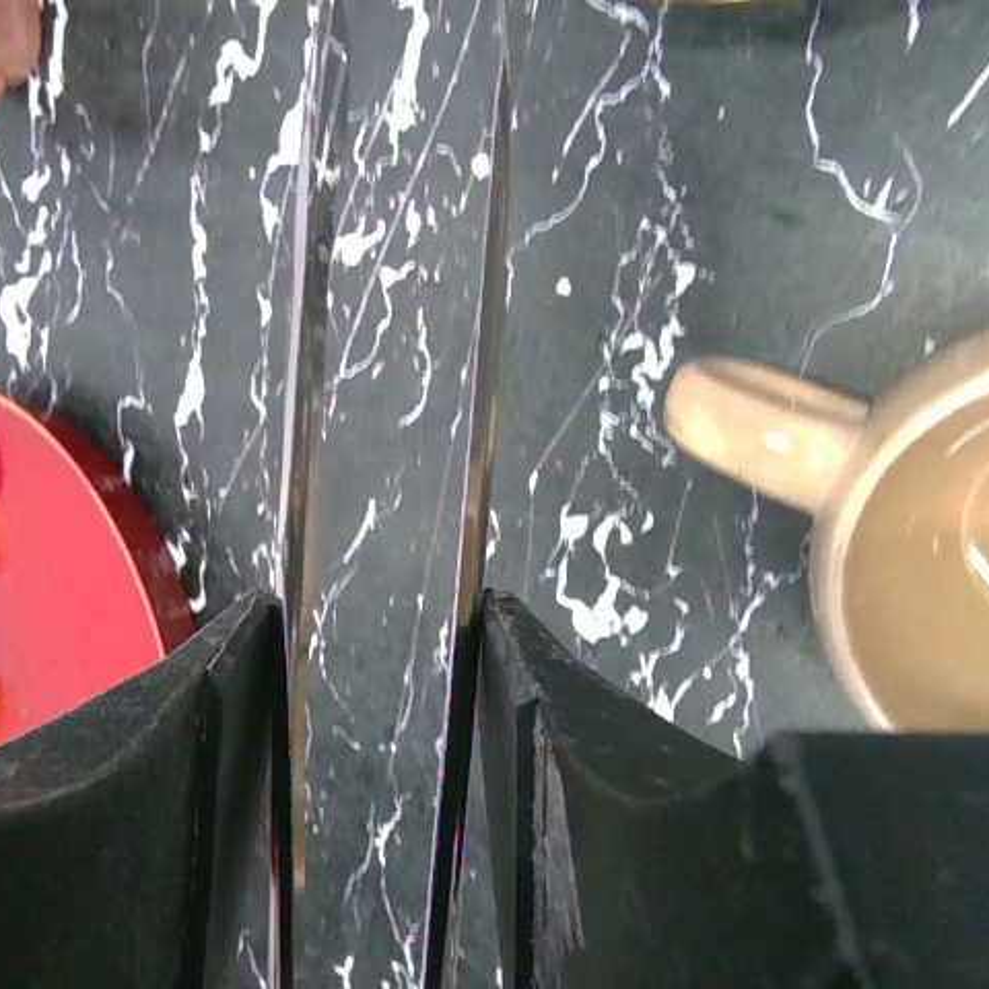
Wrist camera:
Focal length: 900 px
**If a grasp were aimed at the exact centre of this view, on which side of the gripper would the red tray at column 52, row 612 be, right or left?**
left

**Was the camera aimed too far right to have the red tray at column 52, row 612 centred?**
yes

